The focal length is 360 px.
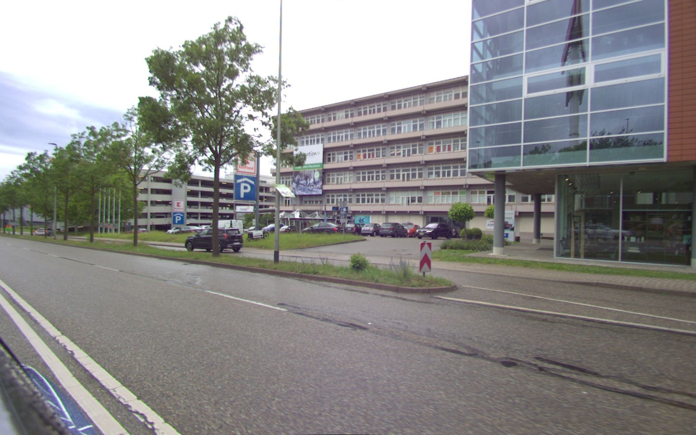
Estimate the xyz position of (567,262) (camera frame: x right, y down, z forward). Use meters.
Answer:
(9.60, 1.94, 15.46)

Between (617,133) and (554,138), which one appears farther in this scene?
(554,138)

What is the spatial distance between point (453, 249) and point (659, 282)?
1211 centimetres

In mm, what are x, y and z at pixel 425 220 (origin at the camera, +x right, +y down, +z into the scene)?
(14556, 720, 63296)

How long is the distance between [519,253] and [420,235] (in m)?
15.4

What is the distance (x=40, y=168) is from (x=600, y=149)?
44242 mm

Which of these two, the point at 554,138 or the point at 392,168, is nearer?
the point at 554,138

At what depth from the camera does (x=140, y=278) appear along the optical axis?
10734 mm

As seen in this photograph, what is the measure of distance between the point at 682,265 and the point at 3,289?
75.2 feet

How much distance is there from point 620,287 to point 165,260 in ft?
58.6

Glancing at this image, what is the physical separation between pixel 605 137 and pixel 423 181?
48.9 meters

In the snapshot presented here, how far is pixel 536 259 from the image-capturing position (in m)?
17.0

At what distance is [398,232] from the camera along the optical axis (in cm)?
3740

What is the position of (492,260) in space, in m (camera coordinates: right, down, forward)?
(6.47, 1.86, 15.60)

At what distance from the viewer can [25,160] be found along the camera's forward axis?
114 ft

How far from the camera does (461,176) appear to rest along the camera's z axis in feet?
197

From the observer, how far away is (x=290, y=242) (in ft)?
88.2

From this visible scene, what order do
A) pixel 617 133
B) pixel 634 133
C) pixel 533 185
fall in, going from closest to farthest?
pixel 634 133 → pixel 617 133 → pixel 533 185

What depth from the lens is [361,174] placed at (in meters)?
71.4

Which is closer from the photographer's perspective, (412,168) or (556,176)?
(556,176)

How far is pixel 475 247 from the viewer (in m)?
21.1

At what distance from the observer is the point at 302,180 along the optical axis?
78.3 meters

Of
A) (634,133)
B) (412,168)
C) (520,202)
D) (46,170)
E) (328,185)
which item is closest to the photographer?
(634,133)
